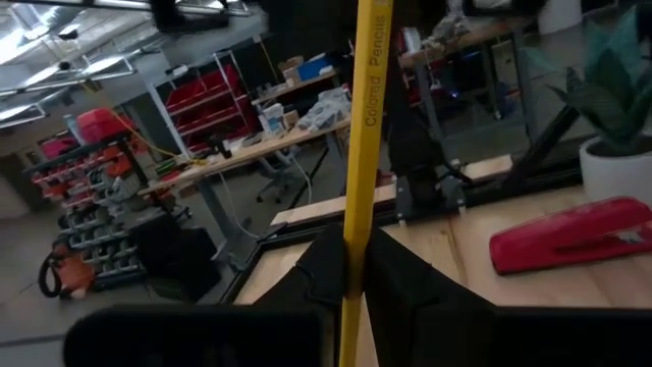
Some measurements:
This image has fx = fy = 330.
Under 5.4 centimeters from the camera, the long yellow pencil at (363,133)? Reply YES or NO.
NO
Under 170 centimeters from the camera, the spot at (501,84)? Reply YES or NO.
NO
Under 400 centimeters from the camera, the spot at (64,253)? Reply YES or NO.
YES
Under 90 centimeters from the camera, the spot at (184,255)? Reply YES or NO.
NO
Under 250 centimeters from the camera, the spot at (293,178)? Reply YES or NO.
NO
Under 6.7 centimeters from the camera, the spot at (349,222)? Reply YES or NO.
NO
